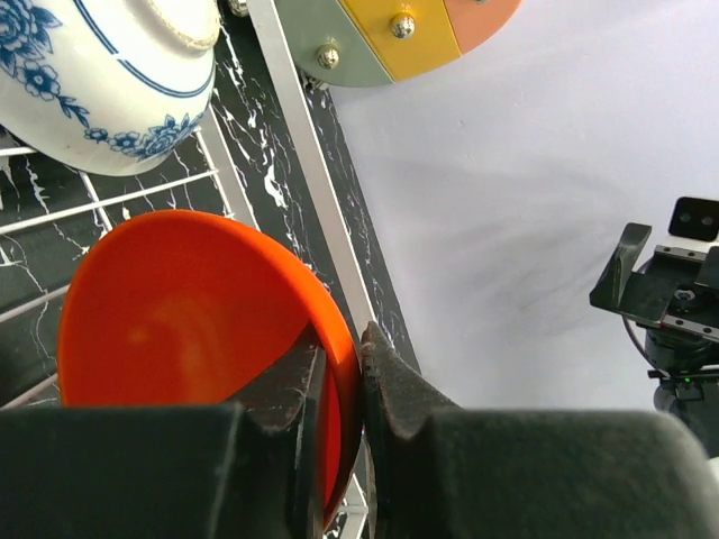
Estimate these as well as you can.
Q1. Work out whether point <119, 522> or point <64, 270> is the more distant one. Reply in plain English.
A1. Point <64, 270> is the more distant one.

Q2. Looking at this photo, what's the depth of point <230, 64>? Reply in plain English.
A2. Its depth is about 0.38 metres.

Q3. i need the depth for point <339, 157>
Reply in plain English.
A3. Around 0.58 metres.

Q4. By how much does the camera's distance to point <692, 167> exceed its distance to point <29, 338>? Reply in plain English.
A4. 0.37 metres, approximately.

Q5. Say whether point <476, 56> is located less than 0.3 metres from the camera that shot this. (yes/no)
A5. No.

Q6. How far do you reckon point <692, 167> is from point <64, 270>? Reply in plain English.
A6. It comes to 0.69 metres.

